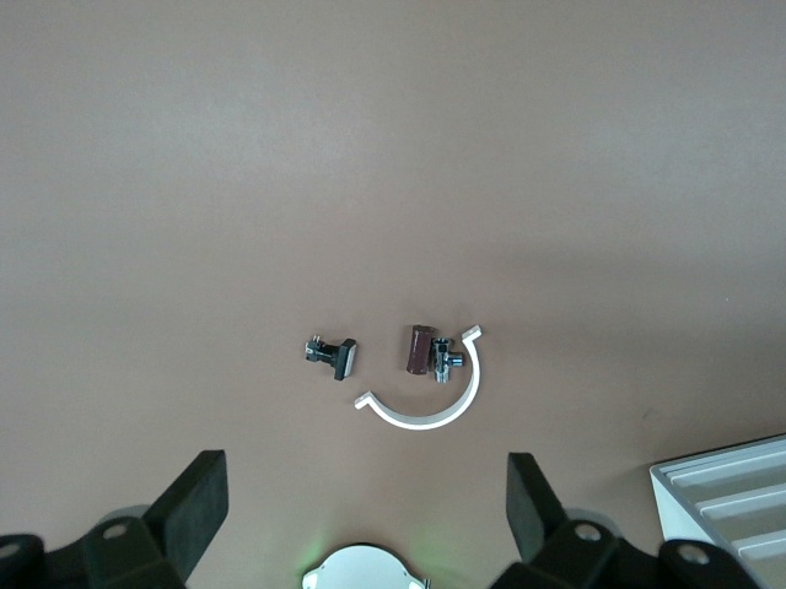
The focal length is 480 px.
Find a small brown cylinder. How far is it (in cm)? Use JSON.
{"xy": [421, 331], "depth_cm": 61.8}
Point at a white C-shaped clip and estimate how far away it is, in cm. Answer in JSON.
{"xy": [430, 422], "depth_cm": 65.5}
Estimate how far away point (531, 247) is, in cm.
61.0
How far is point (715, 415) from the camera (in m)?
0.654
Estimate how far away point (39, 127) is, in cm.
59.9
